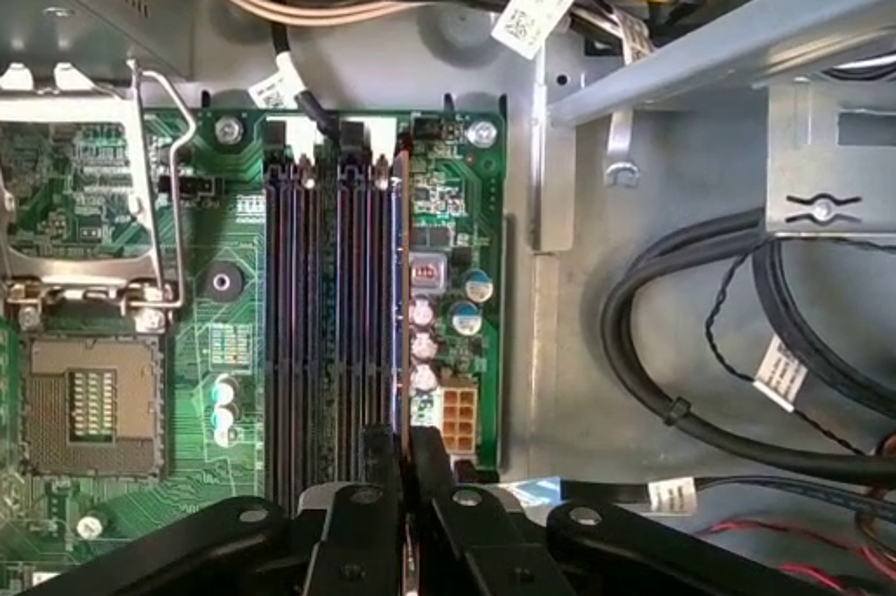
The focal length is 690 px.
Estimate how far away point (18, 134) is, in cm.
19.0
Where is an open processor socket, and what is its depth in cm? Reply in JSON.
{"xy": [82, 400], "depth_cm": 20.0}
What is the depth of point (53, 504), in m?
0.20
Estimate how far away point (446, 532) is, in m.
0.10
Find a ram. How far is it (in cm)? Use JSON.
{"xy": [402, 317], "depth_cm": 18.9}
